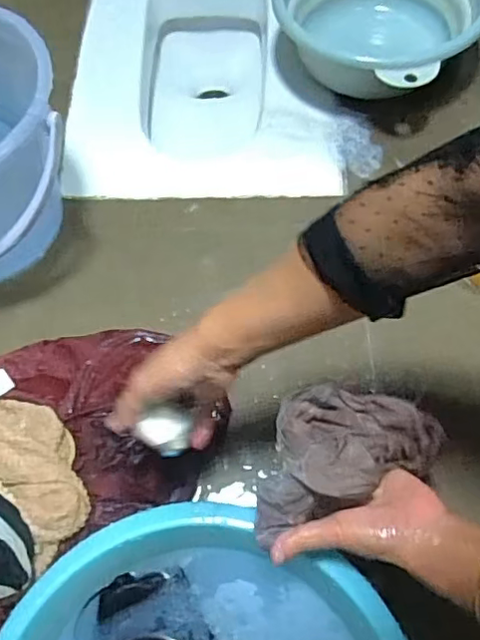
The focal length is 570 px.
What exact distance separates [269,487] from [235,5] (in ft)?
3.07

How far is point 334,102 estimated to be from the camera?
0.88m

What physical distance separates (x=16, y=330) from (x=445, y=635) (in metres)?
0.58

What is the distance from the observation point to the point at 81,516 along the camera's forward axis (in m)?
0.58

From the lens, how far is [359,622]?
454mm

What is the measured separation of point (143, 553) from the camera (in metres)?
0.51

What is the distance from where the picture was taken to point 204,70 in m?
1.12

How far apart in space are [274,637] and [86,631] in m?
0.16

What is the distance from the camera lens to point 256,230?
2.523 feet

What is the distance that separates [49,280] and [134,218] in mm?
140

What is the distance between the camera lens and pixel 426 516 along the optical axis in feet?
1.39

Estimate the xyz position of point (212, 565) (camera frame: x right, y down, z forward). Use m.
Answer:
(-0.026, 0.223, 0.516)

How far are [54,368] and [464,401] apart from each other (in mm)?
465

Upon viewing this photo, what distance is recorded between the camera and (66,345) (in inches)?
26.77

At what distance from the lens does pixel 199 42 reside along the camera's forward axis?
43.30 inches

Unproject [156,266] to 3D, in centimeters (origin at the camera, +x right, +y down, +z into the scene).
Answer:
(-11.1, -6.9, 75.2)

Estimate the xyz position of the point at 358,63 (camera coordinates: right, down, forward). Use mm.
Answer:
(155, -339, 770)
